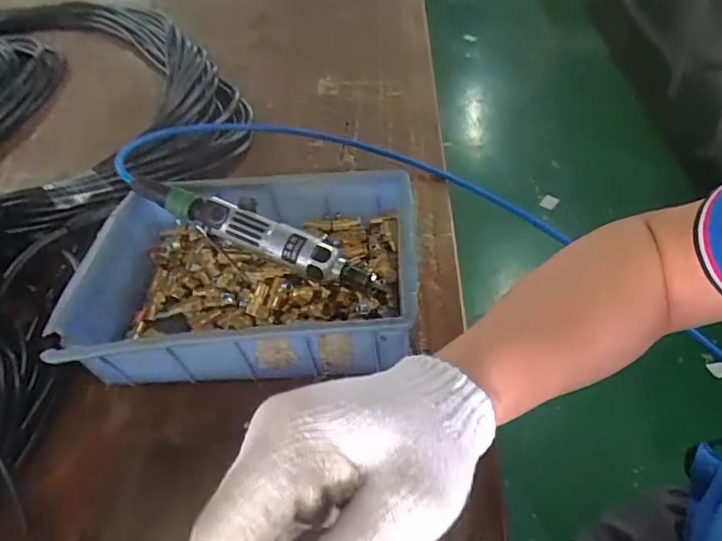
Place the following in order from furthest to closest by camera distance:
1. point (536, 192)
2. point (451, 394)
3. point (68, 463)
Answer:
point (536, 192) > point (68, 463) > point (451, 394)

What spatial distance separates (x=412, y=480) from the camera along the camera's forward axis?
17.8cm

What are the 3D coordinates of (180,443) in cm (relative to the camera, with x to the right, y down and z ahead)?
(-14.7, 14.2, 42.4)

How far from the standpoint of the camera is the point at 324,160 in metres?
0.70

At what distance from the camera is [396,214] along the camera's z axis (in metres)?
0.53

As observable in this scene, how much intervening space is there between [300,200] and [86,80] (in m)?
0.66

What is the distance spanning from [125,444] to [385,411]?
0.32 meters

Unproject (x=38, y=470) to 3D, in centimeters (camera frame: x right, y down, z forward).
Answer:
(-25.2, 15.8, 41.7)

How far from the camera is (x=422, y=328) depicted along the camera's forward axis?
0.48 meters

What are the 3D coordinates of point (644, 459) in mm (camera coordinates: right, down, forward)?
(675, 451, 1139)

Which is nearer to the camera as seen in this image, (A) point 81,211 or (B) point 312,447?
(B) point 312,447

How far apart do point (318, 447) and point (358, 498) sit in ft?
0.08

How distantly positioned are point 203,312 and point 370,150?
0.31 m

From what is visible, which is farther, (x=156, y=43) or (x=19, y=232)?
(x=156, y=43)

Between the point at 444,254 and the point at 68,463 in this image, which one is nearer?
the point at 68,463

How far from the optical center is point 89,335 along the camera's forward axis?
0.44 metres

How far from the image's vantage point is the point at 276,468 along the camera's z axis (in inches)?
6.84

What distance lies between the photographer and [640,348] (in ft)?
1.13

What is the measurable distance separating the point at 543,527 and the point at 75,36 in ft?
4.56

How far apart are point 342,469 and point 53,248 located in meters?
0.52

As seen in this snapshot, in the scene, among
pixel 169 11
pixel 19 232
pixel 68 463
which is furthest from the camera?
pixel 169 11

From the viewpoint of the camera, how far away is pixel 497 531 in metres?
0.33

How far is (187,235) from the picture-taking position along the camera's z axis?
1.837 ft
